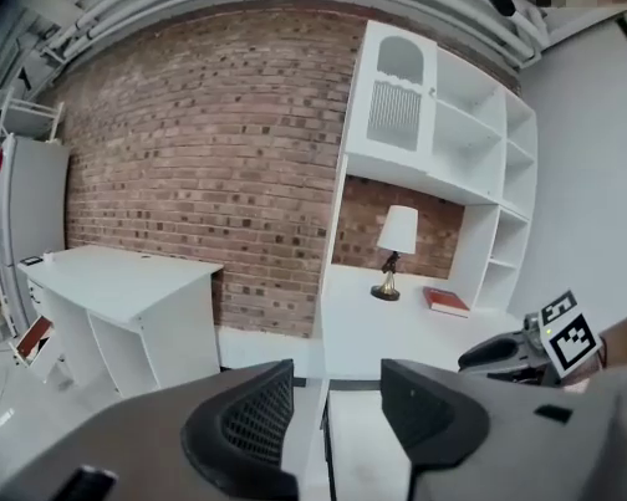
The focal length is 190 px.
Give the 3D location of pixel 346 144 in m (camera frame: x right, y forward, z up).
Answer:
(0.099, 0.564, 0.343)

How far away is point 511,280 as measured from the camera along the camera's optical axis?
662 millimetres

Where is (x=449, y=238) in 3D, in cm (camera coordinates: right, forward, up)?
(78.0, 92.1, 8.6)

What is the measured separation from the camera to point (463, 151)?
776 mm

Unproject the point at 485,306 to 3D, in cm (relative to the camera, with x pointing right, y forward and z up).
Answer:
(91.7, 73.5, -28.8)

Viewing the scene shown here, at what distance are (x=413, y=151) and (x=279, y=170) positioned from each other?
23.96 inches

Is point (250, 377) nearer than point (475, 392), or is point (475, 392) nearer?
point (475, 392)

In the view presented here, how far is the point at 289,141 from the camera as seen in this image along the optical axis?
872 millimetres

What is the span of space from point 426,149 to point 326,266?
0.55 m

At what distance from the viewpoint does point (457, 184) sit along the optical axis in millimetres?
580

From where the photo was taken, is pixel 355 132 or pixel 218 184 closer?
pixel 355 132

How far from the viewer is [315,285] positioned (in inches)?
38.76

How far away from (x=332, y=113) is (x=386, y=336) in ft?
3.32

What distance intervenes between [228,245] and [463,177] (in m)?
1.30

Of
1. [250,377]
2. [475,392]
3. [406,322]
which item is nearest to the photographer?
[475,392]

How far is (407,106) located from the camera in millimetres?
532

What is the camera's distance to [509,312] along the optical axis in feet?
2.16

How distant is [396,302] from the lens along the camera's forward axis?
698mm

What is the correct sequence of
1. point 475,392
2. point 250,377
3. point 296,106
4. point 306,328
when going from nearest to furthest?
point 475,392 < point 250,377 < point 296,106 < point 306,328

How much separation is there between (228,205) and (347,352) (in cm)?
87.6

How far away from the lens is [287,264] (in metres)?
0.97

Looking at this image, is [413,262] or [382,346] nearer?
[382,346]

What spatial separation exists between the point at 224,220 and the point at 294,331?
71.5 cm
